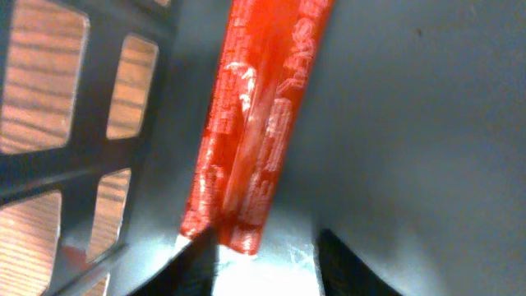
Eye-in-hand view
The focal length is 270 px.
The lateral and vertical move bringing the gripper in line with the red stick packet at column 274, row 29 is 4 millimeters to the right and 69 millimeters up.
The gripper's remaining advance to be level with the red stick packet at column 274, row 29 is 8 millimeters.
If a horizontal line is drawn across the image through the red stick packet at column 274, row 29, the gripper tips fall below it.
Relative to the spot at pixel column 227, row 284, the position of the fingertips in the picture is higher.
